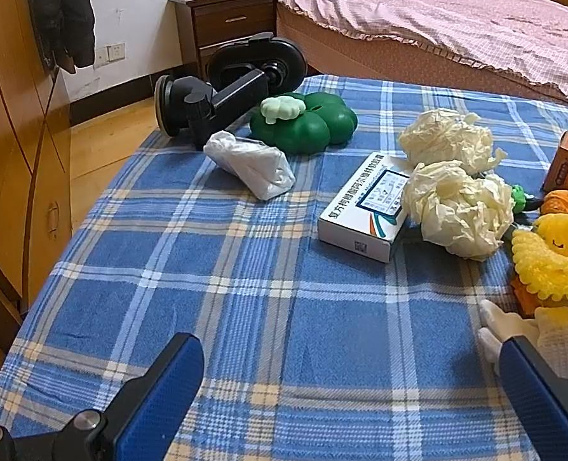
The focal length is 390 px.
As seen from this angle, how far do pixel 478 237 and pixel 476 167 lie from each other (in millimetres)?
75

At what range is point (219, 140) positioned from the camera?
0.30 metres

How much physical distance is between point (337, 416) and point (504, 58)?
992 mm

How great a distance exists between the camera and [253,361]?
191 millimetres

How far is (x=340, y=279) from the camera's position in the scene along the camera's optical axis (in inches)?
8.90

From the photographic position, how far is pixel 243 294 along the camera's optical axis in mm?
224

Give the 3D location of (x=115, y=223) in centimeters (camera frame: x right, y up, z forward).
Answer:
(-13.1, 0.5, 28.4)

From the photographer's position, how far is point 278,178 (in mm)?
284

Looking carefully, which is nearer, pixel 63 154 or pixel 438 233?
pixel 438 233

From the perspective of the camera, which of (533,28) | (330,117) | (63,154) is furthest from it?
(63,154)

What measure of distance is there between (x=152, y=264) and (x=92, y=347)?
6.9 cm

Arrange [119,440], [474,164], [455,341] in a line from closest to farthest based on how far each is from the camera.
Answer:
[119,440] < [455,341] < [474,164]

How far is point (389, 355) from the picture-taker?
18.5cm

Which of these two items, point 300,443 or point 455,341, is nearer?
point 300,443

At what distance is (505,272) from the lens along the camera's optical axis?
21.3 centimetres

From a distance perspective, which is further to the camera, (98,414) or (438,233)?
(438,233)

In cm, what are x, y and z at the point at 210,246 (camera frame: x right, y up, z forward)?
(-4.9, -1.1, 25.6)

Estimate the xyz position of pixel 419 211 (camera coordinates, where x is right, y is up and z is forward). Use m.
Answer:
(0.076, 0.011, 0.211)

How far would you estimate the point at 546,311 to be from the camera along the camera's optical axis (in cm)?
14.6

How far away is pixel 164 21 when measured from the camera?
67.56 inches

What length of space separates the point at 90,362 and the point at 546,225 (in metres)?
0.25

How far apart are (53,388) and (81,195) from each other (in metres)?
1.32

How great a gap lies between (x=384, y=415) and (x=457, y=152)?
0.18 m
